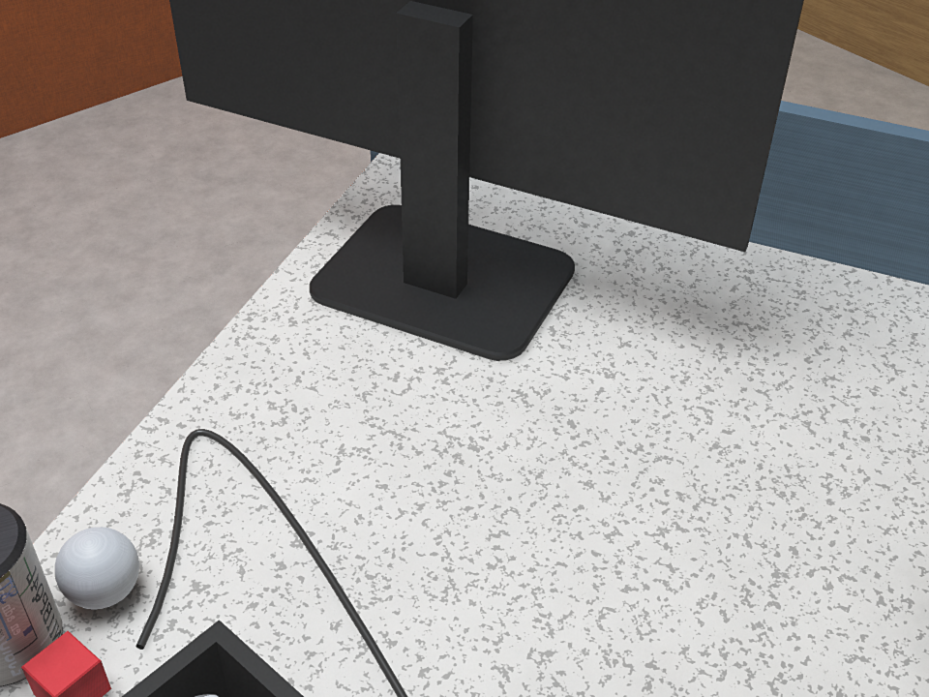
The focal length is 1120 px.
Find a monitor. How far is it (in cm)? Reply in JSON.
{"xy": [508, 118], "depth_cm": 92.3}
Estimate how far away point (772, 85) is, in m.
0.806
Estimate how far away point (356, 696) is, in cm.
74.3
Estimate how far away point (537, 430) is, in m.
0.928
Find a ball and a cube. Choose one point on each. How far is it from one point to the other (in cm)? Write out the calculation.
Ball: at (97, 567), depth ≈ 75.7 cm
Cube: at (67, 671), depth ≈ 71.4 cm
Offset across the image ≈ 5.8 cm
Depth offset = 75.7 - 71.4 = 4.3 cm
Total distance = √(offset across the image² + depth offset²) = √(5.8² + 4.3²) = 7.2 cm
